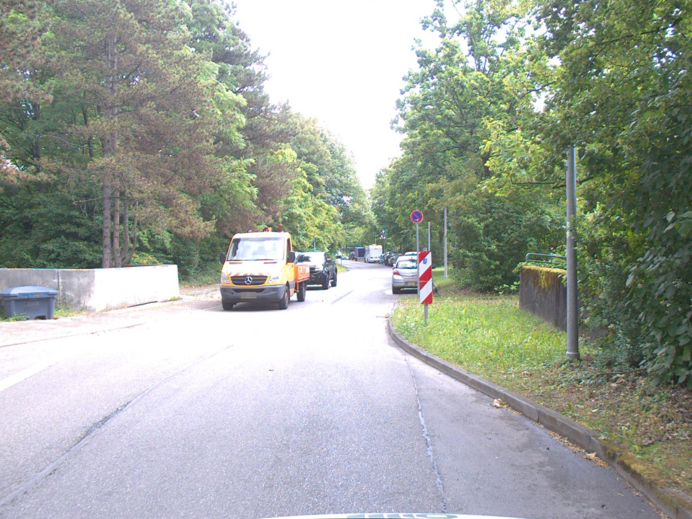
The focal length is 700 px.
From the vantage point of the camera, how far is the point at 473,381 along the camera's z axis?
8.33 metres

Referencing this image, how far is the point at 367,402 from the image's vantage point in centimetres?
747

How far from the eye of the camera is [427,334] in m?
11.1

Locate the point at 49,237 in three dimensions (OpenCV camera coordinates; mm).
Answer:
(-11904, -853, 28429)

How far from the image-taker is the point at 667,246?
281 inches

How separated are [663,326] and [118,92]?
2245 cm

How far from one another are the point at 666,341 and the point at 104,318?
523 inches

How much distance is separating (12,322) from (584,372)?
1221cm

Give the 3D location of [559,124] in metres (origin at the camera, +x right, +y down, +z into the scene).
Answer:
(2.16, -1.31, 7.02)

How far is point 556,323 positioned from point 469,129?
40.8ft

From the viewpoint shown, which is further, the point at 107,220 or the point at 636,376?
the point at 107,220

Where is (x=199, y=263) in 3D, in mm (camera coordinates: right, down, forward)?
(-7439, 189, 35647)

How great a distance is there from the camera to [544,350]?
10.0 meters

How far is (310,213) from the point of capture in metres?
53.6

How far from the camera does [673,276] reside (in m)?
6.74

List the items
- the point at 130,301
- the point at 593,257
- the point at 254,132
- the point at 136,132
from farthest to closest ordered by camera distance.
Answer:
1. the point at 254,132
2. the point at 136,132
3. the point at 130,301
4. the point at 593,257

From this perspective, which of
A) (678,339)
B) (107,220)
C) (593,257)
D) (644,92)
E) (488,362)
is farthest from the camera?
(107,220)

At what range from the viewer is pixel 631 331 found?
26.0 ft

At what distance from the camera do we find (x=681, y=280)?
6.52m

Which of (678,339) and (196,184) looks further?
(196,184)

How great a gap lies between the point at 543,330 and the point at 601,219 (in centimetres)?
457

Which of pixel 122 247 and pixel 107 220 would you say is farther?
pixel 122 247

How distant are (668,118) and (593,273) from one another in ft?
10.3
